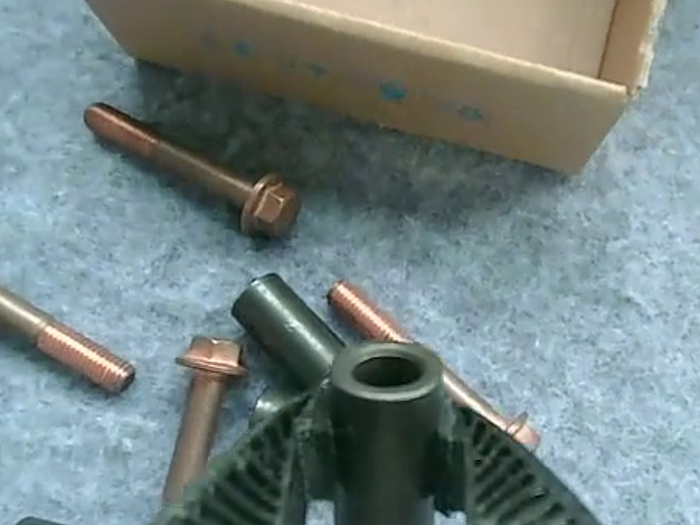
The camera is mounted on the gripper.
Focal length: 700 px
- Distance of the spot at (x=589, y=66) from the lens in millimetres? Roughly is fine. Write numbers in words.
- Two hundred twenty-six millimetres
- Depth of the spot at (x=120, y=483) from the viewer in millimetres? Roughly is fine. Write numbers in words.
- Two hundred eight millimetres
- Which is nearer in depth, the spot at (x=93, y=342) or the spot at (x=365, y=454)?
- The spot at (x=365, y=454)
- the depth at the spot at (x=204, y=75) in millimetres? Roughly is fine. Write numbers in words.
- Two hundred thirty-four millimetres
